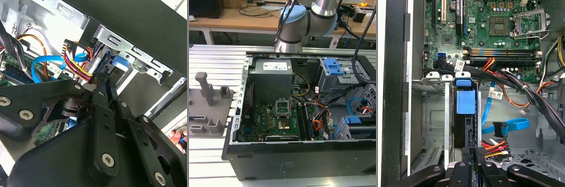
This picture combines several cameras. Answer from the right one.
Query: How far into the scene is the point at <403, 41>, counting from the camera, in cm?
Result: 16.0cm
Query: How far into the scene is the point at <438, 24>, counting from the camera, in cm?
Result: 32.0cm
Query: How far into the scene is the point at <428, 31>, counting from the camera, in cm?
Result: 31.6cm
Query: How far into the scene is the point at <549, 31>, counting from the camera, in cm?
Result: 31.2cm
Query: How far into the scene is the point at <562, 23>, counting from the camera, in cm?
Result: 27.9cm
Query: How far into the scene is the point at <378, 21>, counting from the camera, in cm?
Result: 32.8cm
